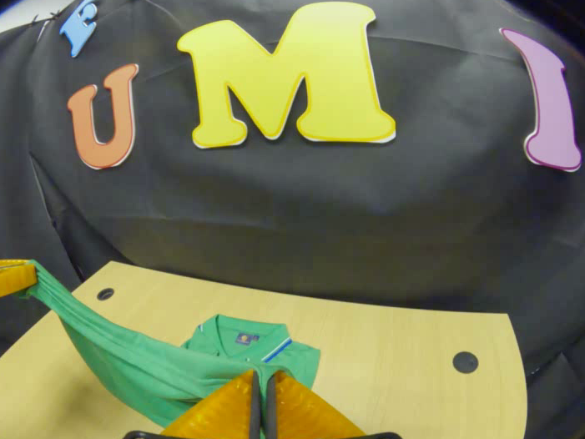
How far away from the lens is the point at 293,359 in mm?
387

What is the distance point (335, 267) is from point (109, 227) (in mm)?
621

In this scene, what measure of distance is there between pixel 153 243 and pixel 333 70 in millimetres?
592

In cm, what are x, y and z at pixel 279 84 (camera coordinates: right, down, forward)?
(-1.4, -25.0, 38.3)

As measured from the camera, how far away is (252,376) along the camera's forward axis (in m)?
0.114

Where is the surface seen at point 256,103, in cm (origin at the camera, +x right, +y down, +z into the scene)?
(-5.3, -22.3, 40.5)

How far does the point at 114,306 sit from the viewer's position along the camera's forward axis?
1.690 feet

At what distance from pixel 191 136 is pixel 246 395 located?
1.609ft

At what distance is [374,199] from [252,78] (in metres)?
0.301

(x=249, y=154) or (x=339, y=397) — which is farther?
(x=249, y=154)

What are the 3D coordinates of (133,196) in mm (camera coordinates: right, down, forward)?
(-377, -76, 558)

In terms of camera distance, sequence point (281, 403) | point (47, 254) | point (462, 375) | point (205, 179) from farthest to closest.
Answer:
point (47, 254) → point (205, 179) → point (462, 375) → point (281, 403)

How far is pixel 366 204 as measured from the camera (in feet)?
1.370

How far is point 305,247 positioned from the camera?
19.37 inches

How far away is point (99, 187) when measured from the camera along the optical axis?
0.578 metres

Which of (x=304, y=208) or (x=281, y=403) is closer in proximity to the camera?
(x=281, y=403)

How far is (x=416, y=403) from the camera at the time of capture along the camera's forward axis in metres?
0.278

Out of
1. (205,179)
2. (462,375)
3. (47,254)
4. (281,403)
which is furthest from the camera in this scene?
(47,254)

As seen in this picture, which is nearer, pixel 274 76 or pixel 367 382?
pixel 367 382

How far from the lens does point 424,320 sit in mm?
451

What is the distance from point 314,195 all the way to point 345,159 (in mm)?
85

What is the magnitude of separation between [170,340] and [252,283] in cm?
23.3

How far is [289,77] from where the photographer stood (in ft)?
1.226
